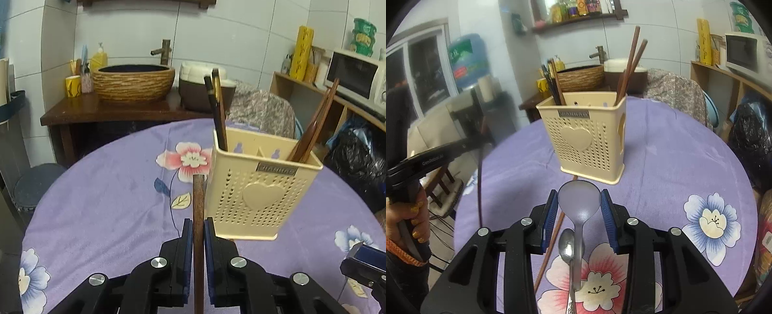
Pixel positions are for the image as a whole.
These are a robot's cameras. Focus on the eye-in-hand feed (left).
Question: distance from camera to the spot at (142, 55)?
Answer: 102.9cm

Question: Is the gap between the camera and the spot at (348, 116) smaller than 200cm?
Answer: Yep

Question: How far back from the lens is the spot at (44, 239)?
Answer: 23.2cm

Question: Could you estimate how far the spot at (264, 224) is from the camera?
Answer: 27.8cm

Question: Where along the depth axis is the spot at (204, 224), counting from the camera?
Answer: 10.9cm

Question: How far is the spot at (44, 239) to the spot at (142, 55)?
Answer: 107.1cm

Question: How far into the scene is the spot at (202, 151), counting from the camera?
Answer: 50.8cm

